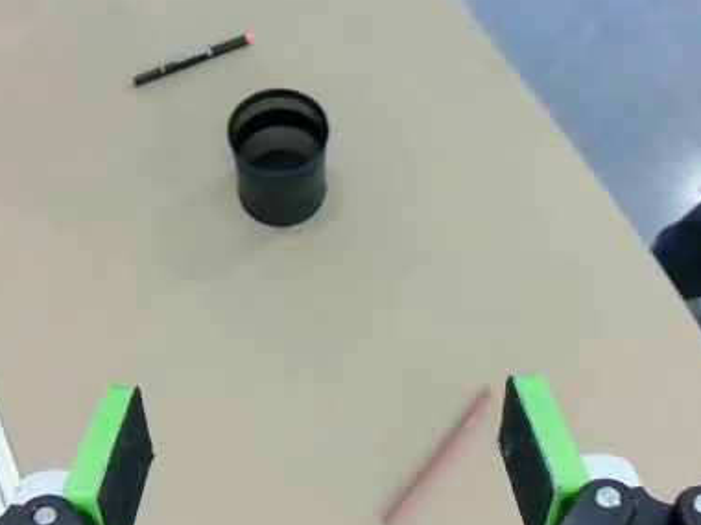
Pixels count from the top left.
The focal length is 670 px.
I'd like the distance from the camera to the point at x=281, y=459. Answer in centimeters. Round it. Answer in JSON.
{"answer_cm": 53}
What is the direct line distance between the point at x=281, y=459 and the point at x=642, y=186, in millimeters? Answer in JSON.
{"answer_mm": 1554}
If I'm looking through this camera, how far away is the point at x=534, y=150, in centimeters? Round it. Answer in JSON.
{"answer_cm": 65}
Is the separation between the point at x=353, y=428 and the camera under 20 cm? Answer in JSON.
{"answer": false}
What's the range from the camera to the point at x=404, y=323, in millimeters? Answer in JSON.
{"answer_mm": 576}
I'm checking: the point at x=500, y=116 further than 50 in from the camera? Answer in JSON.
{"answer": false}
